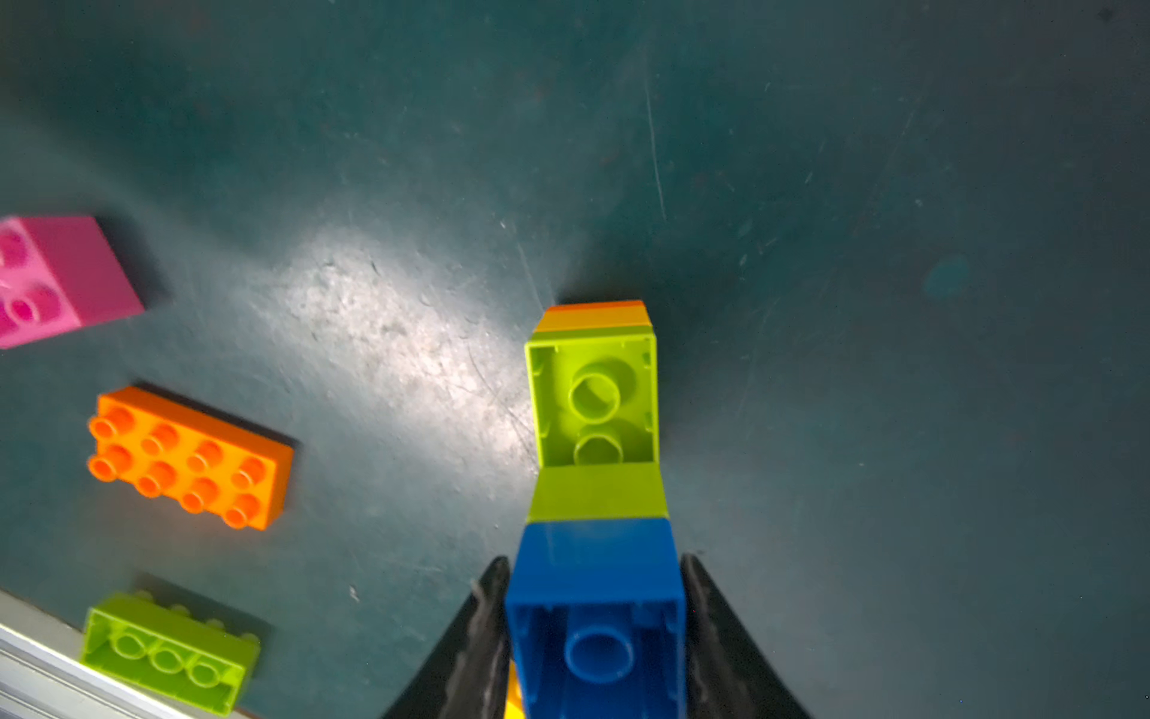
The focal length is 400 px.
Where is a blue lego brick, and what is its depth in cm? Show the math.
Position in the image: (596, 600)
Edges: (508, 618), (684, 618)
Size in pixels = 684 - 508 = 176 px
Real size ≈ 3.1 cm
Distance from the camera = focal length × real size / size in pixels = 400 × 3.1 / 176 = 7.0 cm
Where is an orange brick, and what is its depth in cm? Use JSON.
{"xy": [593, 316], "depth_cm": 11.9}
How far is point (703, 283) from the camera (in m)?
0.137
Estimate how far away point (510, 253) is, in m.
0.138
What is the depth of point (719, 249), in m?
0.134
